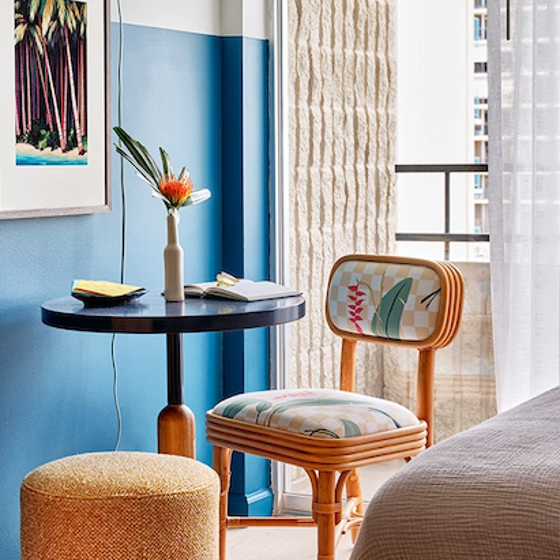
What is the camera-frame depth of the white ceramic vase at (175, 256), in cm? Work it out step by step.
Edge pixels: (172, 209), (174, 302)
Actual size across the line of sight ≈ 24.8 cm
Size in the image = √((174 − 172)² + (302 − 209)²) = 93 px
Focal length ≈ 1080 px
Depth = focal length × actual size ÷ size in the image = 1080 × 24.8 ÷ 93 = 288.0 cm
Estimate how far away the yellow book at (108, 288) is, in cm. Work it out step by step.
Edge pixels: (72, 286), (144, 291)
Actual size across the line of sight ≈ 18.9 cm
Size in the image = √((144 − 72)² + (291 − 286)²) = 72 px
Depth = focal length × actual size ÷ size in the image = 1080 × 18.9 ÷ 72 = 283.5 cm
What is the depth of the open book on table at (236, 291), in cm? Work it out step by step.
Edge pixels: (183, 292), (299, 292)
Actual size across the line of sight ≈ 31.6 cm
Size in the image = 299 − 183 = 116 px
Depth = focal length × actual size ÷ size in the image = 1080 × 31.6 ÷ 116 = 294.2 cm
